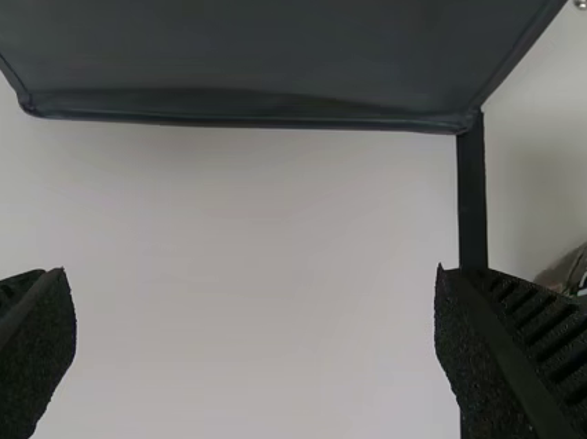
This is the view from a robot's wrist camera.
Say the depth of the point at (347, 274).
(1) 0.079 m
(2) 0.162 m
(3) 0.679 m
(4) 0.331 m
-> 4
Give me the depth of the point at (168, 350).
(1) 0.159 m
(2) 0.080 m
(3) 0.621 m
(4) 0.314 m
-> 4
Need depth of the point at (251, 227) from the camera.
(1) 0.166 m
(2) 0.338 m
(3) 0.237 m
(4) 0.116 m
-> 2
